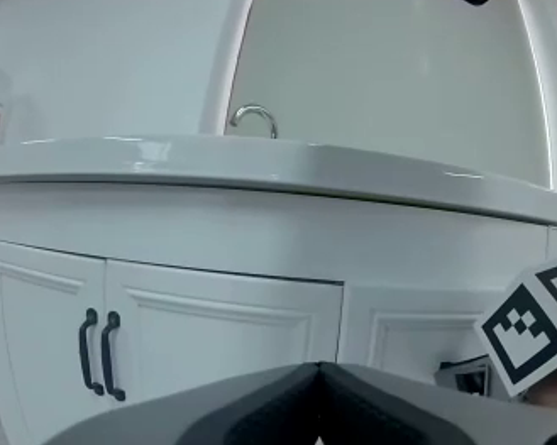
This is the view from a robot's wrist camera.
The surface at (547, 210) sits 23.5 centimeters from the camera.
The real-world distance between the surface at (119, 75) and the surface at (253, 56) is approximately 52.5 centimeters.
The z-distance from the camera to the surface at (119, 75) is 84.9 centimeters.
